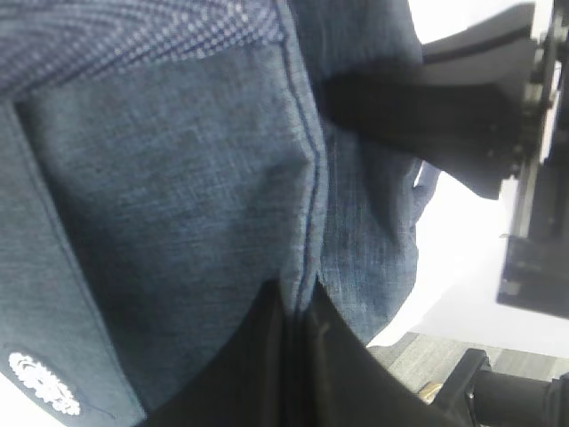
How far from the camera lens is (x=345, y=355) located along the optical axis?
0.081 meters

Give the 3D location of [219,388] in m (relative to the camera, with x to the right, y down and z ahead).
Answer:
(-0.010, 0.030, 0.071)

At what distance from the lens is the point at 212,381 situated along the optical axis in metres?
0.073

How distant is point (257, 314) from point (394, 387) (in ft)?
0.116

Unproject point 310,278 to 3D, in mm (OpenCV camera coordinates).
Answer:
(7, 20, 108)

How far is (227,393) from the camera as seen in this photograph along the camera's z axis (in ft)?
0.226

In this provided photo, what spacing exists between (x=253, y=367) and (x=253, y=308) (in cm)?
2.5

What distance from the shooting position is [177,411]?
0.209 feet

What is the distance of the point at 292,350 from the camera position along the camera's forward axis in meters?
0.098

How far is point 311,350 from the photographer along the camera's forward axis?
0.086 m

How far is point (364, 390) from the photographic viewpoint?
0.070m

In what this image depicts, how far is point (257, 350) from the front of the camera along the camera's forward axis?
82mm

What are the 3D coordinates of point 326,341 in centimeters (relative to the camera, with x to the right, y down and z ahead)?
(0.8, 2.8, 8.6)

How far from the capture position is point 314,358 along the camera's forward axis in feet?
0.270

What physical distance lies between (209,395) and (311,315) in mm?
34
